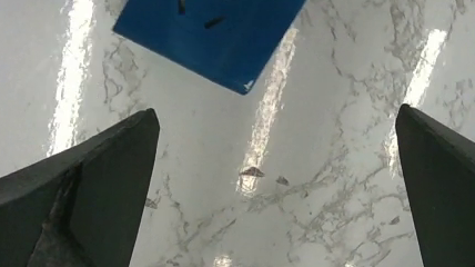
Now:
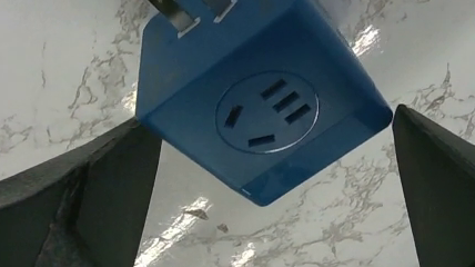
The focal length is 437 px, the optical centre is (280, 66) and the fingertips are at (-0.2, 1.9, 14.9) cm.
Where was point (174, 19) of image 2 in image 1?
out of view
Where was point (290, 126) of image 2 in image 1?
[233, 1]
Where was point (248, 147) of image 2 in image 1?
[206, 29]
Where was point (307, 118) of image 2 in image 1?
out of view
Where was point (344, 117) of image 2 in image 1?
out of view
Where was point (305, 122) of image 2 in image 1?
out of view
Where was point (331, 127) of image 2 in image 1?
out of view
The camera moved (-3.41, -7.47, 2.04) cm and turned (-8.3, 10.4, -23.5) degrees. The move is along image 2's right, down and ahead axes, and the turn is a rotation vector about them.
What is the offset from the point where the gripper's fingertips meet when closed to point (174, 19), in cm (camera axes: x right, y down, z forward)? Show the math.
Match in image 1: out of view, so can't triangulate
Depth ≈ 14.2 cm
Right of the camera = (x − centre x) × depth / focal length = (174 − 280) × 14.2 / 437 = -3.4 cm
Down from the camera = (y − centre y) × depth / focal length = (19 − 66) × 14.2 / 437 = -1.5 cm
Offset = (right, down, depth) − fingertips = (-3.4, -1.5, 14.2) − (-0.2, 1.9, 14.9) = (-3.2, -3.4, -0.7) cm
Would closing now pinch that exact spot? no
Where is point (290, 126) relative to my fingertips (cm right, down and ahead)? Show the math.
Match in image 1: (233, 1)
Lens distortion: small
With the camera's turn undone = (233, 1) rotated by (8.3, -10.4, 23.5) degrees = (195, -98)
Disparity in y = -98 − 126 = -224 px
Pixels from centre = -98 − 66 = -164 px
Depth = (focal length × move down − pixels from centre × move ahead) / disparity = (437 × (-7.47) − (-164) × 2.04) / (-224) = (-3264.39 − (-334.56)) / (-224) = -2929.83 / (-224) = 13.1 cm
Right of the camera = (x − centre x) × depth / focal length = (290 − 280) × 13.1 / 437 = 0.3 cm
Down from the camera = (y − centre y) × depth / focal length = (126 − 66) × 13.1 / 437 = 1.8 cm
Offset = (right, down, depth) − fingertips = (0.3, 1.8, 13.1) − (-0.2, 1.9, 14.9) = (0.5, -0.1, -1.8) cm
Would closing now pinch that exact spot? maybe
